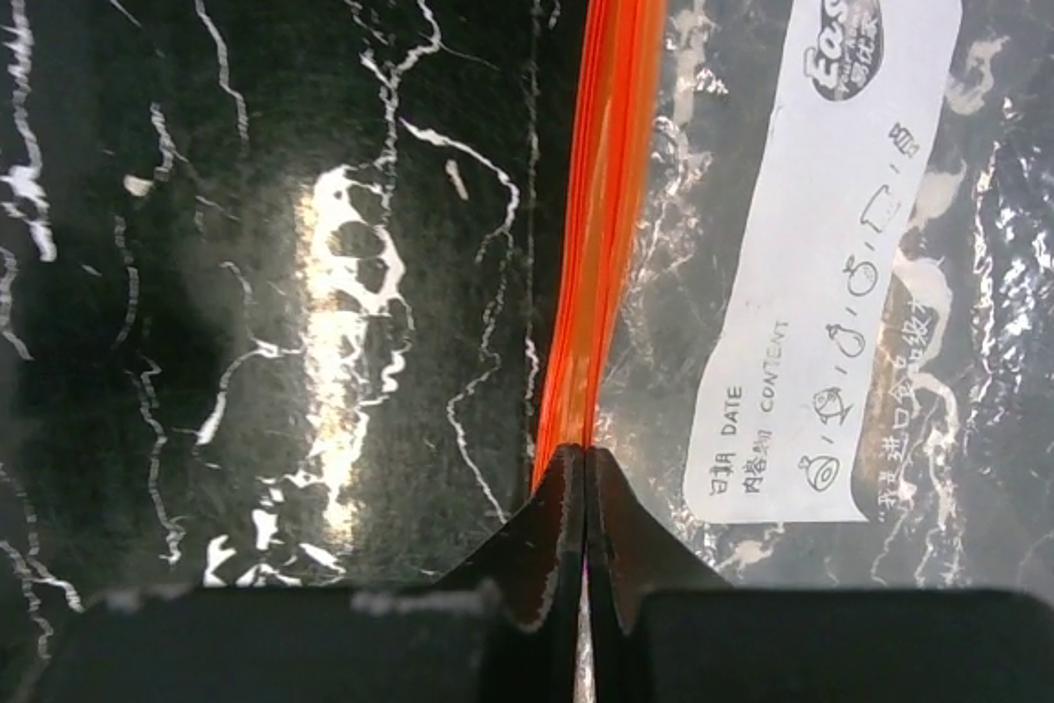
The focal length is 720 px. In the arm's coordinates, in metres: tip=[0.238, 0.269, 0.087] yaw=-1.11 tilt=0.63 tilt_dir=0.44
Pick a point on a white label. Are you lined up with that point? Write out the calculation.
White label: pixel (875, 2)
Where the gripper would land if lowered vertically: (583, 376)
Error right in the picture: about 0.084 m
Error up in the picture: about 0.107 m
Picture right, in the arm's axes = (cos(yaw), sin(yaw)) = (cos(-1.11), sin(-1.11)) = (0.445, -0.896)
Picture up, in the arm's axes = (-sin(yaw), cos(yaw)) = (0.896, 0.445)
Move = error right * picture right + error up * picture up = 0.084 * (0.445, -0.896) + 0.107 * (0.896, 0.445) = (0.133, -0.028) m
New position = tip + move = (0.238, 0.269) + (0.133, -0.028) = (0.371, 0.241) m
Length of the move = sqrt(0.133^2 + (-0.028)^2) = 0.136 m
Lined up (within 0.02 m)? 0.136 >= 0.02, so no
